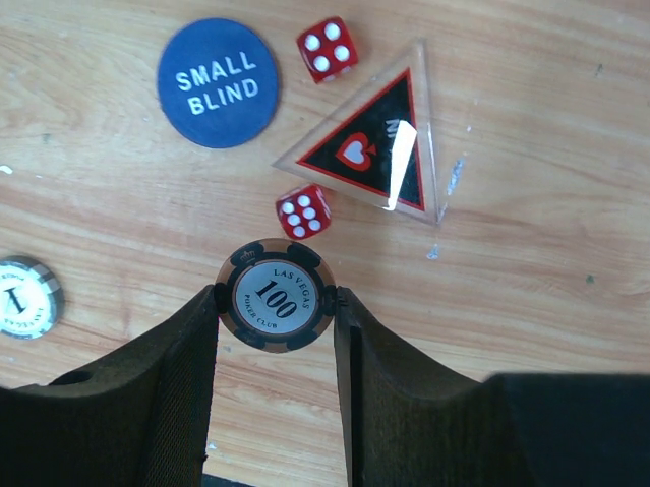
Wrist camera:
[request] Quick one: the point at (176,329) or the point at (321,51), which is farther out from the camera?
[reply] the point at (321,51)
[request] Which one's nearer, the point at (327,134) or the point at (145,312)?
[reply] the point at (327,134)
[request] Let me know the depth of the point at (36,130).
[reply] roughly 17.6 centimeters
